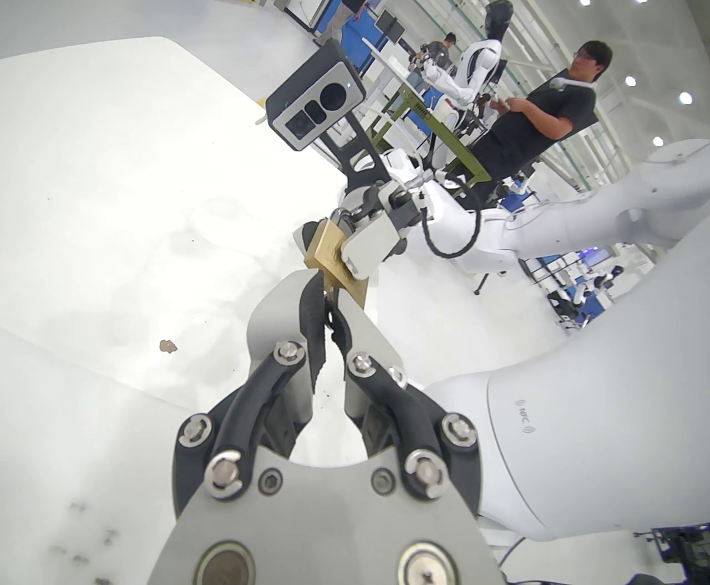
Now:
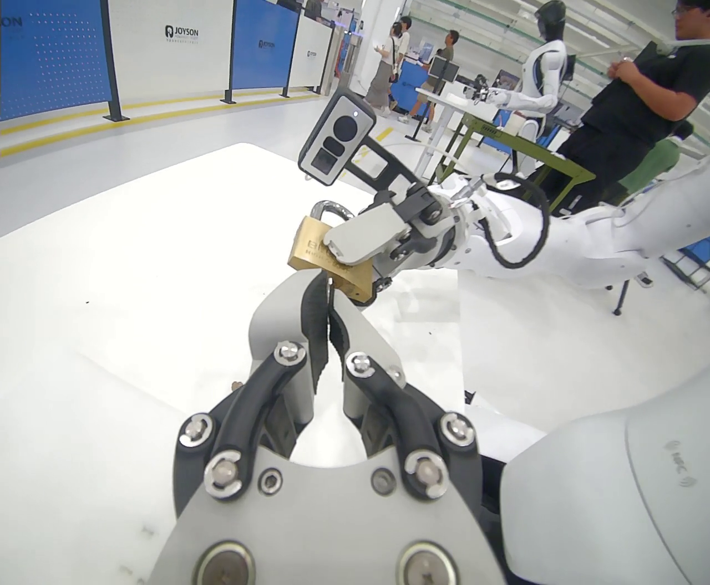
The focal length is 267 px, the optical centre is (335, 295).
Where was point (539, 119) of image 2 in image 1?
[461, 112]
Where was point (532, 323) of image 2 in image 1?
[417, 293]
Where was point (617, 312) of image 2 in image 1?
[476, 292]
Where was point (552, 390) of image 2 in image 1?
[423, 349]
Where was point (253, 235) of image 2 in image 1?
[181, 169]
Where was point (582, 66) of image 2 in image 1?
[506, 71]
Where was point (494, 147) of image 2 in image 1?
[416, 124]
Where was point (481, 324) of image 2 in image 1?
[379, 290]
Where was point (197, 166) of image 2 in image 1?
[104, 59]
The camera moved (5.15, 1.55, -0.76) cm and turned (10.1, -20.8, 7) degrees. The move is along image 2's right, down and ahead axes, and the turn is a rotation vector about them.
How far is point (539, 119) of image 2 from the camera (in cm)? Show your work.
Same point in image 1: (461, 112)
Lens distortion: too large to triangulate
Depth ≈ 184.6 cm
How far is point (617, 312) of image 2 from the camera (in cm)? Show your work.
Same point in image 1: (476, 292)
Lens distortion: too large to triangulate
Depth ≈ 214.3 cm
